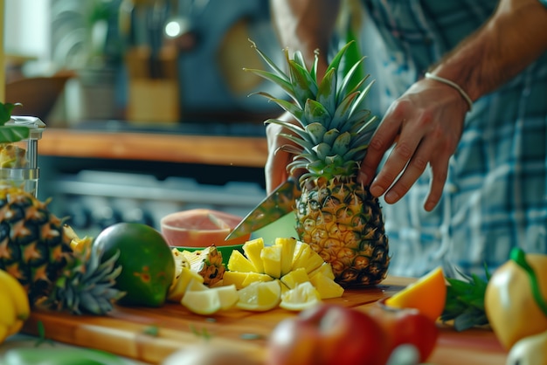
The physical length of the cut pineapple pieces at (283, 269) comes to roughly thirteen centimetres.
Going by longest dimension, the larger of the pineapple chunk at (244, 278) and the pineapple at (332, 166) is the pineapple.
For the pineapple at (332, 166), the width is twelve centimetres.
Looking through the camera, the cut pineapple pieces at (283, 269) is about one hundred twenty-five centimetres away.
